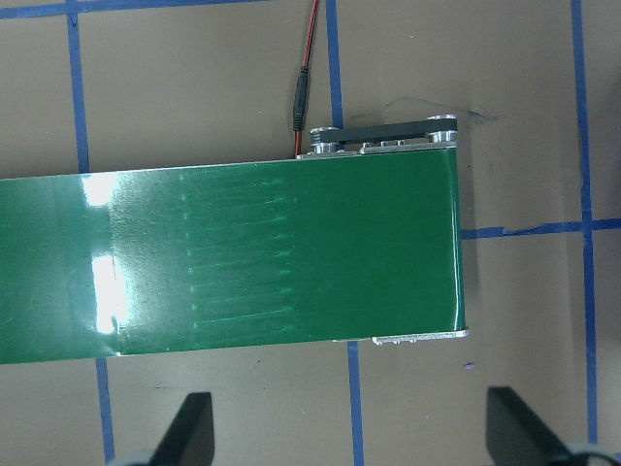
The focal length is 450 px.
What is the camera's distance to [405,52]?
0.428 m

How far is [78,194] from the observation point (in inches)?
14.26

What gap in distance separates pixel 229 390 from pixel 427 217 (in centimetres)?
25.3

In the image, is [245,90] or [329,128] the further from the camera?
[245,90]

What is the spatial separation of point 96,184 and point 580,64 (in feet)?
1.500

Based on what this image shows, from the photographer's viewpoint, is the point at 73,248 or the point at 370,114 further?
the point at 370,114

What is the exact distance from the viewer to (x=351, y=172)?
1.203ft

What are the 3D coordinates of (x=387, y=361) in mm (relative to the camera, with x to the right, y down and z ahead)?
(70, 130, 442)

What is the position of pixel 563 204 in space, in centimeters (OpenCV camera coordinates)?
(24.3, -2.5, 44.0)

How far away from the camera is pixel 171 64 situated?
0.421 m

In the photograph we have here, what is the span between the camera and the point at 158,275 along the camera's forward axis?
1.204ft

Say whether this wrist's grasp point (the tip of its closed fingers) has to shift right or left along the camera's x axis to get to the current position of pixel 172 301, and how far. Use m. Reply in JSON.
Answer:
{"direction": "left", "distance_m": 0.129}

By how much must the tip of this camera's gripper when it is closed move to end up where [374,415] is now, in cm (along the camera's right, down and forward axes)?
(4.6, 12.3, 28.5)

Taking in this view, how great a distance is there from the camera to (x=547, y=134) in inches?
17.15

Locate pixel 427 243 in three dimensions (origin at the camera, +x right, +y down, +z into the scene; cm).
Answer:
(9.2, 1.1, 37.2)

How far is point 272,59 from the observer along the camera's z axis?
42.4cm

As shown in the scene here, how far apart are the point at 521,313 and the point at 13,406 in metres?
0.506

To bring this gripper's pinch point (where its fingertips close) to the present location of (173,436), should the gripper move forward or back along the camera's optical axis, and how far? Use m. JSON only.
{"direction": "back", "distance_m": 0.044}

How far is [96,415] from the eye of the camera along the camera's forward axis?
43.5 centimetres

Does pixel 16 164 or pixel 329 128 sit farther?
pixel 16 164

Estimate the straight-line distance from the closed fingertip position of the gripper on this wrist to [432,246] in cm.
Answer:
23.4

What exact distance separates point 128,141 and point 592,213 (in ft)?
1.493

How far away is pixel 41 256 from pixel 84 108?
148 mm

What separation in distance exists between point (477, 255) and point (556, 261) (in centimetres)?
7.9

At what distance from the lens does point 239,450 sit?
44.2cm
